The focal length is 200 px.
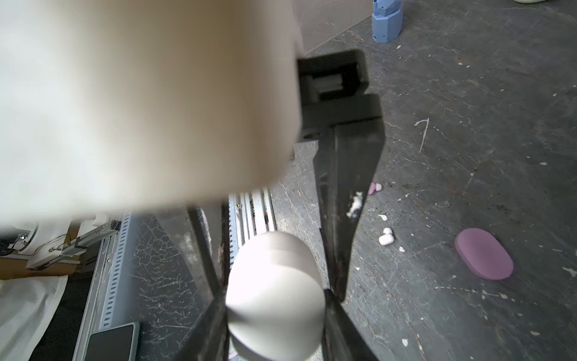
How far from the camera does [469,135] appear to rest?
33.4cm

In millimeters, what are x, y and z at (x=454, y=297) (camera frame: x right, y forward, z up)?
(236, 267, -144)

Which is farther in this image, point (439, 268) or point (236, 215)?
point (236, 215)

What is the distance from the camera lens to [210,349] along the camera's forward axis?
0.064 metres

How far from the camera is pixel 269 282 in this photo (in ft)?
0.244

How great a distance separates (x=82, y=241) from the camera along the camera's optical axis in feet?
2.093

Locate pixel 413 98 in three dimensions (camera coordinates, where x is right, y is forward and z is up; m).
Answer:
(0.271, 0.399, 0.152)

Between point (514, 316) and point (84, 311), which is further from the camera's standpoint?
point (84, 311)

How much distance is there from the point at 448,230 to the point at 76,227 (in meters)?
1.049

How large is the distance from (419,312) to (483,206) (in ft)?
0.557

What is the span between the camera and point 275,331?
0.078m

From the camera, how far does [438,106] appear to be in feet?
1.221

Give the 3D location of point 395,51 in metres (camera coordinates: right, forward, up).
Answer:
(0.272, 0.462, 0.277)

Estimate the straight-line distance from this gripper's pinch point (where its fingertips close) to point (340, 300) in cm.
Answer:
3.2

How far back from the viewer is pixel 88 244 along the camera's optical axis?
645mm

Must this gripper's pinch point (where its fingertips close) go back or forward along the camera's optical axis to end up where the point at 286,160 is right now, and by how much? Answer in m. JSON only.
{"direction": "back", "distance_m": 0.053}

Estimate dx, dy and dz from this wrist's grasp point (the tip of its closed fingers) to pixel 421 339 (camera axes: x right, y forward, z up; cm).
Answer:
(19.2, 17.1, -14.4)

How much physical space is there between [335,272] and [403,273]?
0.273 metres

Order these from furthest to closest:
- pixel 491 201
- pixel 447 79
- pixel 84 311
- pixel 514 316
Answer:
pixel 84 311 > pixel 447 79 > pixel 491 201 > pixel 514 316

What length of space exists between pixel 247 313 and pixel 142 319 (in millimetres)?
541

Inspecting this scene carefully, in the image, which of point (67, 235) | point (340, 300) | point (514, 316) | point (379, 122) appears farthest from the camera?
point (67, 235)

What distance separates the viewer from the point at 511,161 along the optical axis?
29.8cm

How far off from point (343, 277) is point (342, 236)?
0.064 ft

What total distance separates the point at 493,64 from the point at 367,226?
0.355 meters

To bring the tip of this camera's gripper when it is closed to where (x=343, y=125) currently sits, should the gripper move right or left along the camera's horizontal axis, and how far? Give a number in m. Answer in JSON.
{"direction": "right", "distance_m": 0.027}

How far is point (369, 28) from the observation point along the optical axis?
0.526 m

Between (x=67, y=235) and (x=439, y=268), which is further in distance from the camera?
(x=67, y=235)
